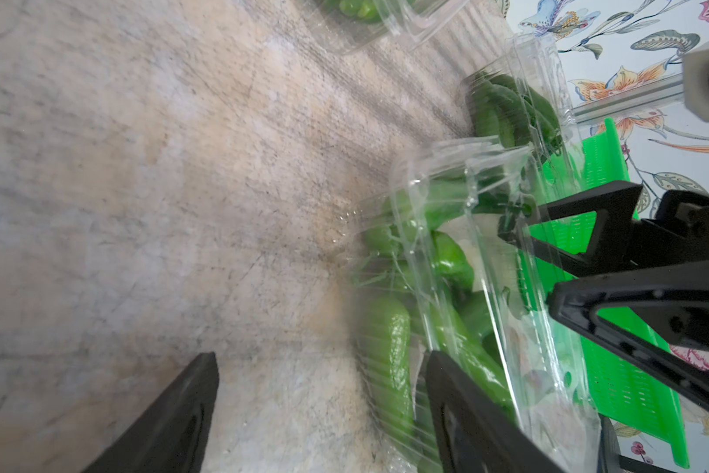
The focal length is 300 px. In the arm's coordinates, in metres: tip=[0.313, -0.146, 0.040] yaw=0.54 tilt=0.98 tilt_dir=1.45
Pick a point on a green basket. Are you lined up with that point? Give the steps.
Green basket: at (633, 399)
Spot straight below the gripper: (268, 353)
Gap right in the image ≈ 0.375 m
Gap up in the image ≈ -0.080 m
Image right, in the arm's axes = (cos(yaw), sin(yaw)) = (cos(0.54), sin(0.54)) = (0.858, 0.514)
Image up, in the arm's axes = (-sin(yaw), cos(yaw)) = (-0.514, 0.858)
Move = gap right · image right + gap up · image up = 0.375 · (0.858, 0.514) + (-0.080) · (-0.514, 0.858) = (0.363, 0.124) m
Target = tip + move = (0.313, -0.146) + (0.363, 0.124) = (0.676, -0.022) m
Length of the move = √(0.363² + 0.124²) = 0.384 m
Lined up (within 0.02 m)? 0.384 ≥ 0.02, so no
